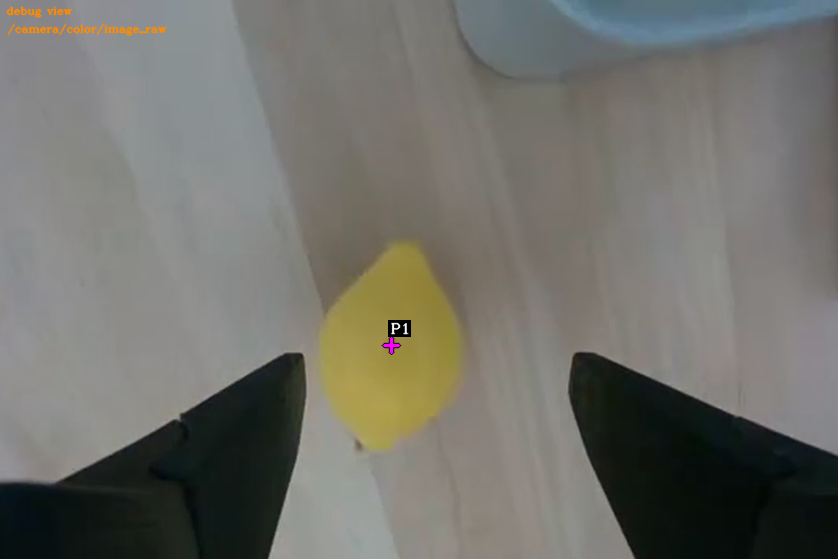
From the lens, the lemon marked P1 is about 5 inches away.
